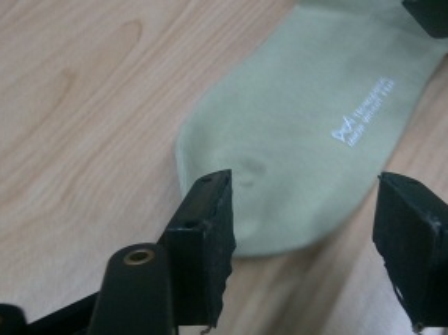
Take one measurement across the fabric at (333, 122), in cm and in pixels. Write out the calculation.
Physical size ≈ 7.9 cm
Edges: (246, 60), (384, 159)
Size in the image = √((384 − 246)² + (159 − 60)²) = 170 px
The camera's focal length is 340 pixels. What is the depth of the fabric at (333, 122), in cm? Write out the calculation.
Depth = focal length × physical size ÷ size in the image = 340 × 7.9 ÷ 170 = 15.8 cm
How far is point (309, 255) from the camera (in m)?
0.12
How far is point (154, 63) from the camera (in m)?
0.16
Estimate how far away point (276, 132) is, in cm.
14.5
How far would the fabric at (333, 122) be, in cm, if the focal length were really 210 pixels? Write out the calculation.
Depth = focal length × physical size ÷ size in the image = 210 × 7.9 ÷ 170 = 9.8 cm
